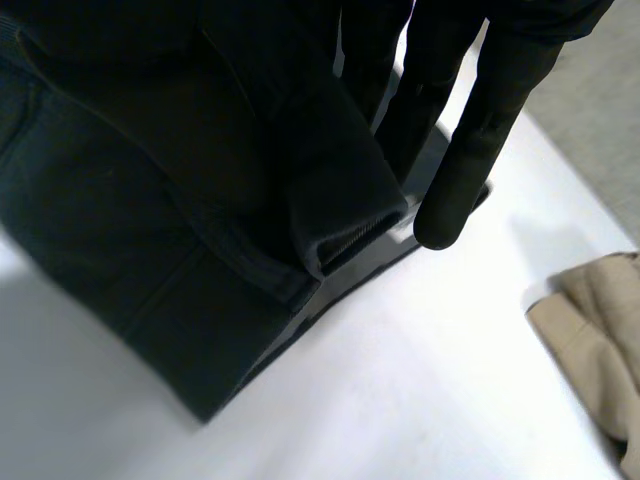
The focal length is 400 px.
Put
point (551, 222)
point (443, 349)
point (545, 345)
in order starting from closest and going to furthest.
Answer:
1. point (443, 349)
2. point (545, 345)
3. point (551, 222)

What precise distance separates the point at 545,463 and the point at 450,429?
8.0cm

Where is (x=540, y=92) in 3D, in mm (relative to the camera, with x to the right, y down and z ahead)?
(344, -222, 600)

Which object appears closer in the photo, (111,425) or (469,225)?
(111,425)

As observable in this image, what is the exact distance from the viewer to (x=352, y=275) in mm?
224

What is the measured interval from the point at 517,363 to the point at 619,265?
12.3cm

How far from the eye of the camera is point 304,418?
0.547ft

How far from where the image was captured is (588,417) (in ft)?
0.925

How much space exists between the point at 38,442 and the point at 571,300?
362 mm

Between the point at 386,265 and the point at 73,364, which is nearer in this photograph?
the point at 73,364

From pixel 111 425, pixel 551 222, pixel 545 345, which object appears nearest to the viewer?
pixel 111 425

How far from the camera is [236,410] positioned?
154 mm

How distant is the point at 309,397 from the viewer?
173 millimetres

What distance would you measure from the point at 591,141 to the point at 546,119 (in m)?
0.071

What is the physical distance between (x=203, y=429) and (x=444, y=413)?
131 mm

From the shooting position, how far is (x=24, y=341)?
13.2cm

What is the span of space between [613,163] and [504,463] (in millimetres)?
546

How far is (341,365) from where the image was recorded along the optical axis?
7.49 inches

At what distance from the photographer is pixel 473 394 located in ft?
0.754

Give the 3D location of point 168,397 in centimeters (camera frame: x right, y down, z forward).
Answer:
(-5.5, 5.9, 14.4)

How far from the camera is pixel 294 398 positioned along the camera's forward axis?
16.9cm

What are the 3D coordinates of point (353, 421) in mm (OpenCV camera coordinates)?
(17, 84, 178)

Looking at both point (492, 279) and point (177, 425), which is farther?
point (492, 279)
